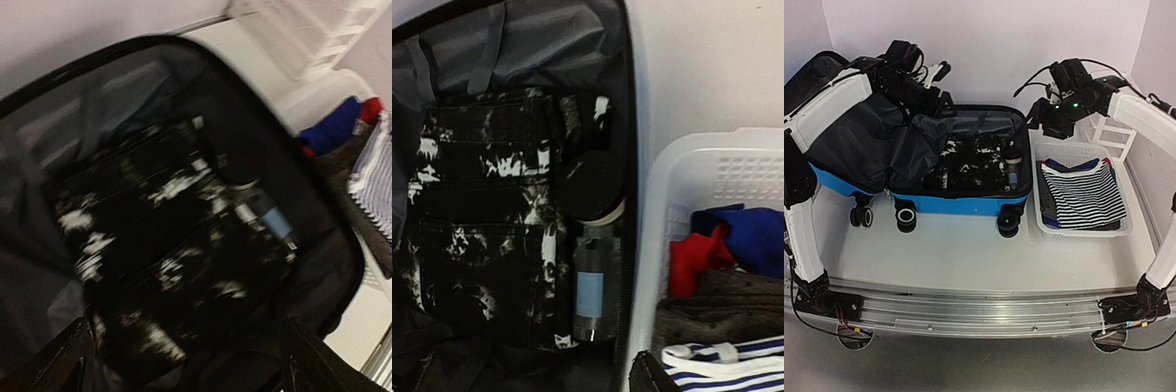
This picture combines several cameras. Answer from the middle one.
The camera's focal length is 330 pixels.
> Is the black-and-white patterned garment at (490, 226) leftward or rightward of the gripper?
left
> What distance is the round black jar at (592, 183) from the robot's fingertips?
189 millimetres
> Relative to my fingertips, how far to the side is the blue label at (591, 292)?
39 millimetres to the right
